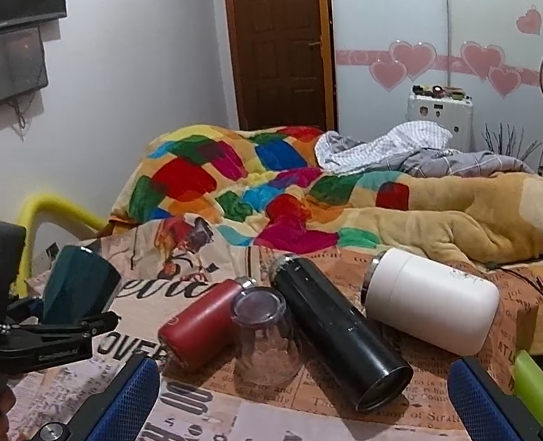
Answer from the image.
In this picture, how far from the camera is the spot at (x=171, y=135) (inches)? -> 44.2 inches
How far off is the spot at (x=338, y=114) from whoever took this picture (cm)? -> 214.5 centimeters
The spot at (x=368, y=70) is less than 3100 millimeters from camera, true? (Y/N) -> Y
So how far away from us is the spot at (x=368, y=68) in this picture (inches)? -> 76.5 inches
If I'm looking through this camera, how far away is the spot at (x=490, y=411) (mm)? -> 73 millimeters
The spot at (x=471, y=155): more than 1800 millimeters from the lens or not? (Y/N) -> N
